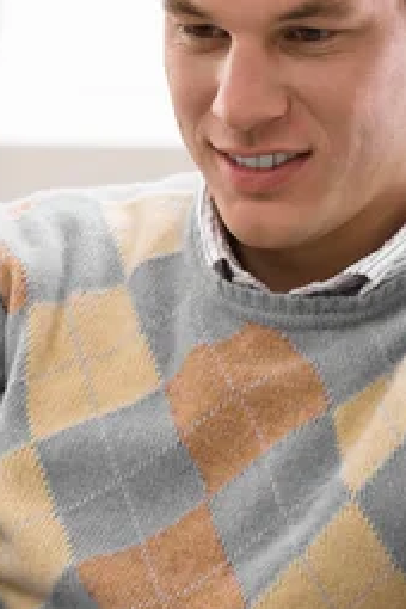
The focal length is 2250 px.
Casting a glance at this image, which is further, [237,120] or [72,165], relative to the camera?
[72,165]

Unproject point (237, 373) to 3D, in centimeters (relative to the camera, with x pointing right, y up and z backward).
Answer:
(2, -5, -148)

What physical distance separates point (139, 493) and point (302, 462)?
0.36ft

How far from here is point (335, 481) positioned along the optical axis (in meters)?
1.41

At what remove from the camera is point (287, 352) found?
1480 mm

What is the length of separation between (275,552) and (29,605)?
172mm

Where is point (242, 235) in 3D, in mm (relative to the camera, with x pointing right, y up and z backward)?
(26, 45, -1475)

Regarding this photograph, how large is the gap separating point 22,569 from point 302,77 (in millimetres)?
363

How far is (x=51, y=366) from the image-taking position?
1.53m

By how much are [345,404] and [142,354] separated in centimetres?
16

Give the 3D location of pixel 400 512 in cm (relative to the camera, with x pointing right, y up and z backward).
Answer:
(12, -13, -139)

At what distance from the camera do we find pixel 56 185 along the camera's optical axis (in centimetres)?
277

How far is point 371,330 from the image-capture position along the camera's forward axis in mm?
1467

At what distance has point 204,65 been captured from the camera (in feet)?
4.78

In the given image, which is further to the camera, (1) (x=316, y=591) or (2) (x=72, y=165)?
(2) (x=72, y=165)

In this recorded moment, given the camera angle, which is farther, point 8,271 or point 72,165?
point 72,165

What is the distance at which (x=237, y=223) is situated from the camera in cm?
147

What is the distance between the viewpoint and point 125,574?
56.0 inches

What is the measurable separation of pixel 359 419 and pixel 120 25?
1440 mm

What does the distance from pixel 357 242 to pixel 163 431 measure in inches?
7.5

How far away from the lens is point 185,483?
4.80 feet
